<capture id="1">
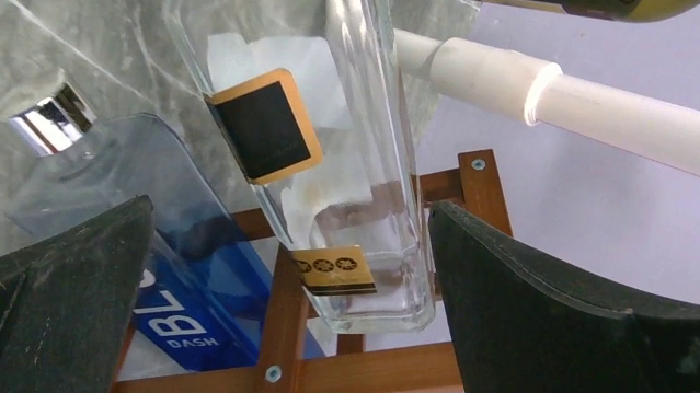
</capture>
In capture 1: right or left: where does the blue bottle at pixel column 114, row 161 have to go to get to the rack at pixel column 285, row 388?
Right
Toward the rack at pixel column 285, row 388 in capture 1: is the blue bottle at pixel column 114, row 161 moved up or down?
Down
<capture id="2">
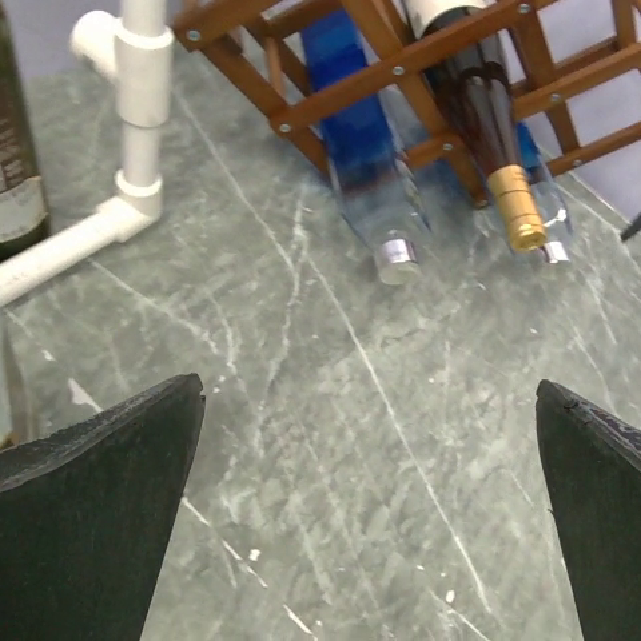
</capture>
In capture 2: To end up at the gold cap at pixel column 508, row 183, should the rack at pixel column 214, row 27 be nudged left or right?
Right
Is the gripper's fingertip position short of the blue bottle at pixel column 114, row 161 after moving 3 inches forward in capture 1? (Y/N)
N
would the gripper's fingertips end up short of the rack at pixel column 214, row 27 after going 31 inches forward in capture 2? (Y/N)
N
